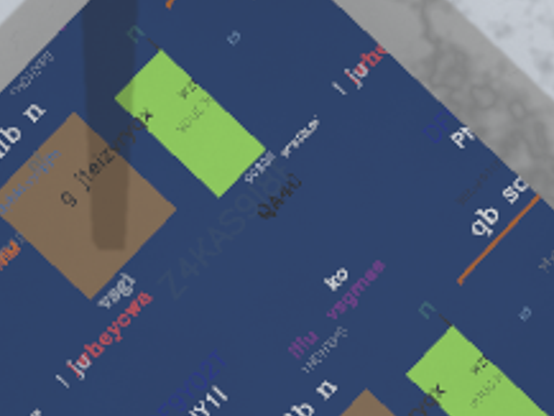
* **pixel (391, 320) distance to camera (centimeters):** 17.3
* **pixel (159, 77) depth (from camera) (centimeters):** 18.2
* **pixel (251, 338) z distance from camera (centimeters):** 17.5
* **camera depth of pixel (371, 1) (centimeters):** 19.9
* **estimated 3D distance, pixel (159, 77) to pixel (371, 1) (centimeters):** 5.2
